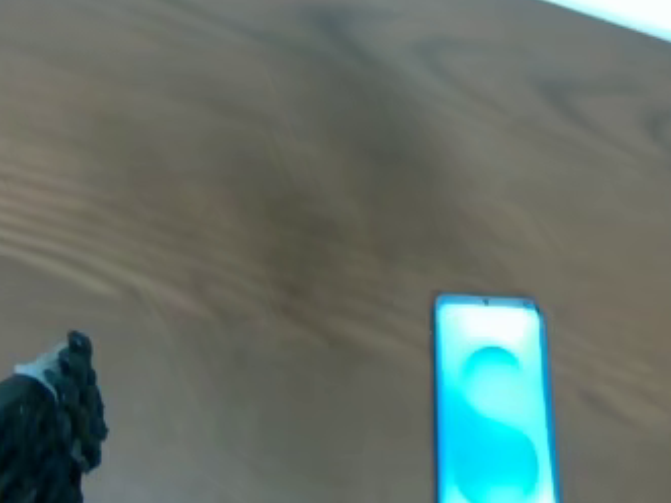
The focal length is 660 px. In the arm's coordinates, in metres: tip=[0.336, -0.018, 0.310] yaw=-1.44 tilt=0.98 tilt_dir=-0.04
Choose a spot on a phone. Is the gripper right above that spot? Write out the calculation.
Phone: pixel (499, 473)
Going straight down, the gripper lands at: (257, 495)
Offset right in the image ≈ 0.141 m
Offset up in the image ≈ 0.014 m
Image right, in the arm's axes = (cos(yaw), sin(yaw)) = (cos(-1.44), sin(-1.44)) = (0.130, -0.991)
Image up, in the arm's axes = (-sin(yaw), cos(yaw)) = (0.991, 0.130)
Move = offset right × image right + offset up × image up = 0.141 × (0.130, -0.991) + 0.014 × (0.991, 0.130) = (0.032, -0.138) m
Target = tip + move = (0.336, -0.018) + (0.032, -0.138) = (0.368, -0.156) m
Distance to move = √(0.032² + (-0.138)²) = 0.142 m
Lined up (within 0.02 m)? 0.142 ≥ 0.02, so no
